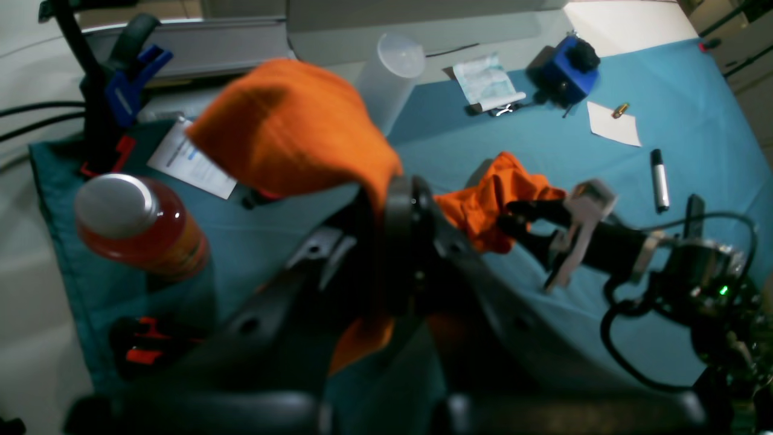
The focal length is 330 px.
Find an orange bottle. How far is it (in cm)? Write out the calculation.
Position in the image: (137, 228)
Opposite edges: (128, 264), (159, 181)
Apparent span = sqrt((159 - 128)^2 + (264 - 181)^2) = 89 px
True span: about 6.0 cm
Distance from the camera = focal length * true span / apparent span = 330 * 6.0 / 89 = 22.2 cm
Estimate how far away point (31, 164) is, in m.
0.332
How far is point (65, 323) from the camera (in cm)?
31.0
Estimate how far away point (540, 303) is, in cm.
49.2
